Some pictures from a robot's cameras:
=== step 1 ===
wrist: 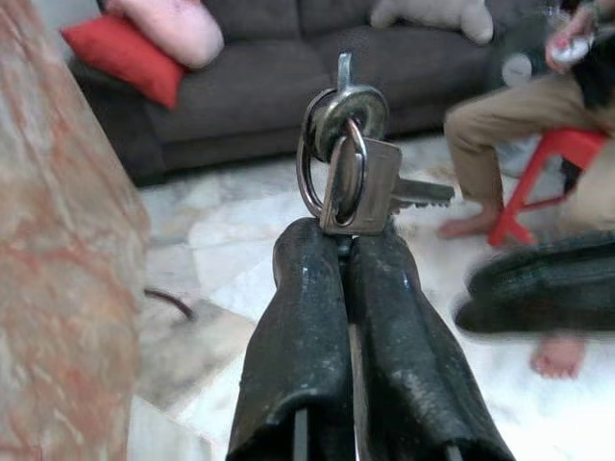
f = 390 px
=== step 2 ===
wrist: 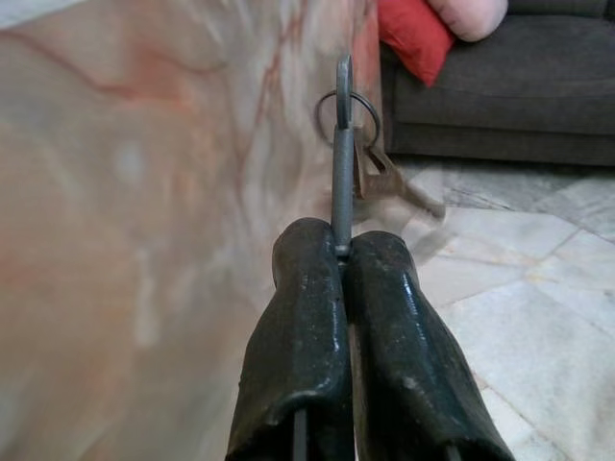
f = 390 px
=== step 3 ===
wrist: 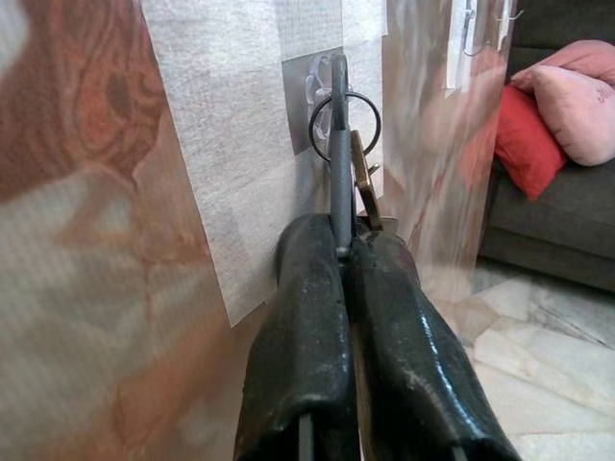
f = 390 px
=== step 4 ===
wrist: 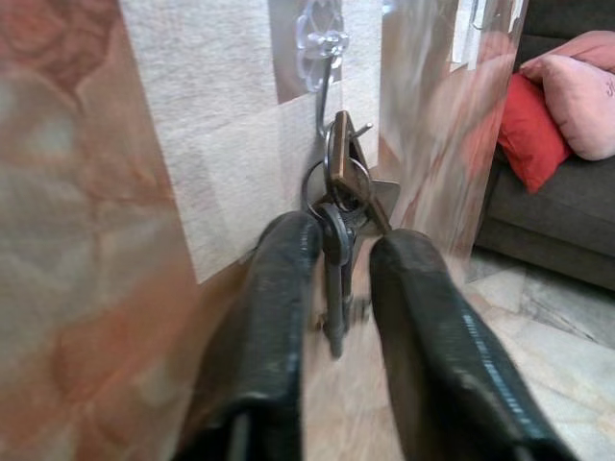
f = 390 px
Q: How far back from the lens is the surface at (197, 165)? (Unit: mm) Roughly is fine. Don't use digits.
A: eighty millimetres
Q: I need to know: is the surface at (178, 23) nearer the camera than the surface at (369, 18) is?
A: yes
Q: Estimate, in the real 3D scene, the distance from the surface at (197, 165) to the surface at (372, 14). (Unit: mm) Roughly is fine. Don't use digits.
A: eighty-one millimetres
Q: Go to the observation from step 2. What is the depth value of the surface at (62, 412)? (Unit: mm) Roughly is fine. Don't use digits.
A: eighty-six millimetres
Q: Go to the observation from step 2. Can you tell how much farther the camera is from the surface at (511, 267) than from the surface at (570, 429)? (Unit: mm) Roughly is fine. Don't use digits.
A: three hundred seven millimetres
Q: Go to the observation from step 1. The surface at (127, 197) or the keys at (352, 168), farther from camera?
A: the surface at (127, 197)
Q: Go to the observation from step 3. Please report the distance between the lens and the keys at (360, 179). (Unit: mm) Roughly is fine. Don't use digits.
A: one hundred sixteen millimetres
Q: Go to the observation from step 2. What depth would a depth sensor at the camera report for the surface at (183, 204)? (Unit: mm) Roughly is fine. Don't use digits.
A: one hundred twenty-seven millimetres
